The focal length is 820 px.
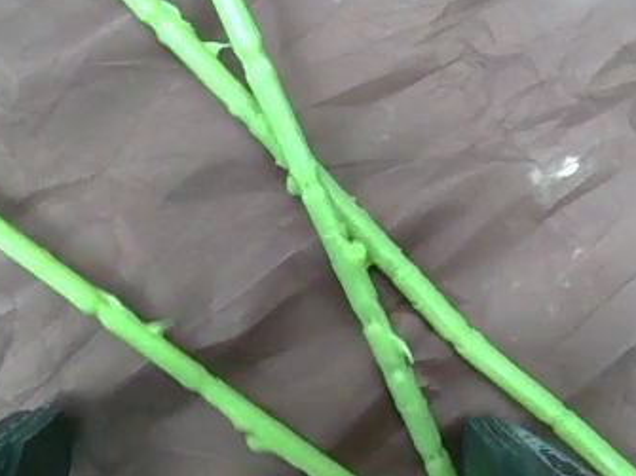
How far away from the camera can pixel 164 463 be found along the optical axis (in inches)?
5.96

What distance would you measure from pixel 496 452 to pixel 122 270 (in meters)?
0.073

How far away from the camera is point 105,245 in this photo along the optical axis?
0.490ft

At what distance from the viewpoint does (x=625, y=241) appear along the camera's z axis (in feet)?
0.477

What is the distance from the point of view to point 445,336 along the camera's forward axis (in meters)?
0.146

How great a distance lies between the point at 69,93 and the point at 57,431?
60 mm

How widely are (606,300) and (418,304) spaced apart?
0.110 ft

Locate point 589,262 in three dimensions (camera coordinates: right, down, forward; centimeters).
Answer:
(4.8, 0.5, 14.6)

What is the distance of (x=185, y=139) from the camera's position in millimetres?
147

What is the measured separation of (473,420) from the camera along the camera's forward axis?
0.142 meters

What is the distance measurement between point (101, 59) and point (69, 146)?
0.017 metres

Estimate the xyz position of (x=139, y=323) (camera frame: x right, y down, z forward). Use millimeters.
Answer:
(-33, 16, 149)

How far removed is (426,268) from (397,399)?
0.079ft

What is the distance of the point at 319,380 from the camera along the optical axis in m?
0.150

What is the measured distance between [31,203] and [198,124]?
0.034 m

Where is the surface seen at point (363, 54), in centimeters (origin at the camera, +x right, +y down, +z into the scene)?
(0.8, -3.2, 14.4)

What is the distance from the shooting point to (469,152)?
0.477ft

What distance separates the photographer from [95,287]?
14.9cm
